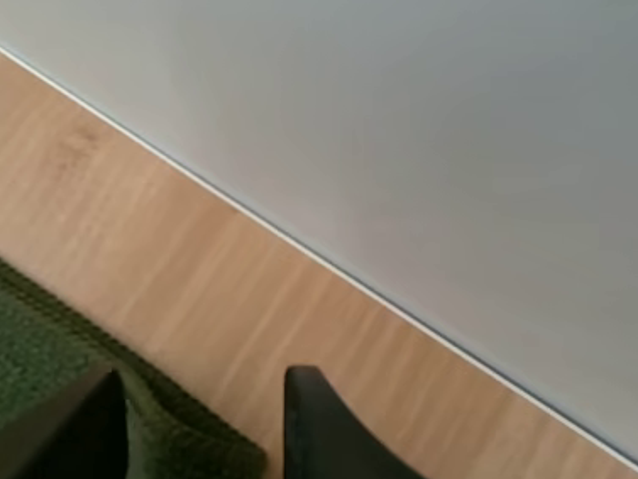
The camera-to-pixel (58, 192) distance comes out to 0.168 meters.
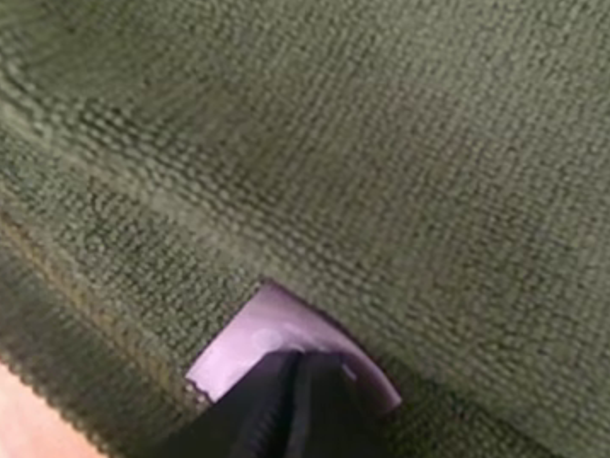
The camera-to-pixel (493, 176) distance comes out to 0.158 meters.
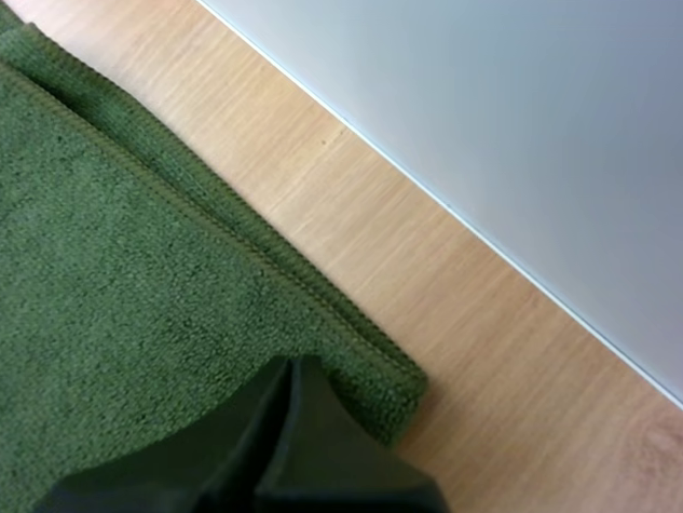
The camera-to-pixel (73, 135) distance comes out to 0.151 meters.
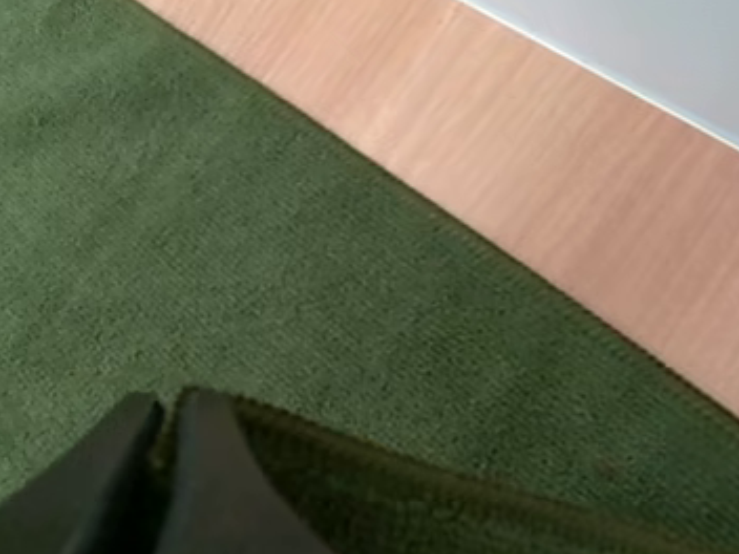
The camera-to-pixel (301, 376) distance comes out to 0.243 meters.
